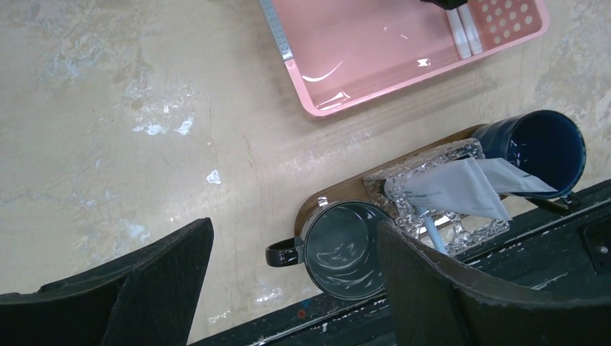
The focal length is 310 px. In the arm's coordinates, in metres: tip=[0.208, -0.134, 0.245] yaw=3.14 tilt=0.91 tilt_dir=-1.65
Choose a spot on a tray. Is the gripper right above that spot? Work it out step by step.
Tray: pixel (363, 47)
Where the gripper would land: (283, 206)
Offset right in the picture ≈ 0.102 m
Offset up in the picture ≈ 0.206 m
Picture right, in the arm's axes = (cos(yaw), sin(yaw)) = (cos(3.14), sin(3.14)) = (-1.000, 0.002)
Picture up, in the arm's axes = (-sin(yaw), cos(yaw)) = (-0.002, -1.000)
Move = offset right × picture right + offset up × picture up = 0.102 × (-1.000, 0.002) + 0.206 × (-0.002, -1.000) = (-0.102, -0.206) m
Goal = tip + move = (0.208, -0.134) + (-0.102, -0.206) = (0.106, -0.340) m
Distance to move = √((-0.102)² + (-0.206)²) = 0.230 m
Lined up (within 0.02 m)? 0.230 ≥ 0.02, so no
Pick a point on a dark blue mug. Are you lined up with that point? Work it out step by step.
Dark blue mug: pixel (535, 140)
Where the gripper would land: (283, 206)
Offset right in the picture ≈ 0.281 m
Offset up in the picture ≈ 0.077 m
Picture right, in the arm's axes = (cos(yaw), sin(yaw)) = (cos(3.14), sin(3.14)) = (-1.000, 0.002)
Picture up, in the arm's axes = (-sin(yaw), cos(yaw)) = (-0.002, -1.000)
Move = offset right × picture right + offset up × picture up = 0.281 × (-1.000, 0.002) + 0.077 × (-0.002, -1.000) = (-0.281, -0.076) m
Goal = tip + move = (0.208, -0.134) + (-0.281, -0.076) = (-0.073, -0.210) m
Distance to move = √((-0.281)² + (-0.076)²) = 0.291 m
Lined up (within 0.02 m)? 0.291 ≥ 0.02, so no
